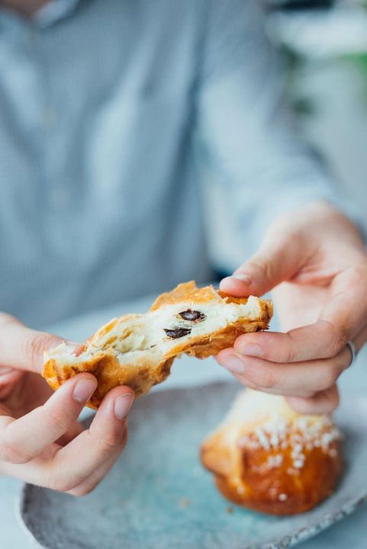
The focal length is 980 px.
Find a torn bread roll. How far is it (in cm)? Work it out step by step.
Position in the image: (157, 340)
Edges: (47, 379), (269, 301)
Apparent size = sqrt((269 - 47)^2 + (379 - 301)^2) = 235 px
True size ≈ 12.0 cm
Distance = focal length * true size / apparent size = 980 * 12.0 / 235 = 50.0 cm
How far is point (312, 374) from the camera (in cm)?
52.2
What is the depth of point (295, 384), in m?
0.521
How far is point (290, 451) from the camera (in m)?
0.581
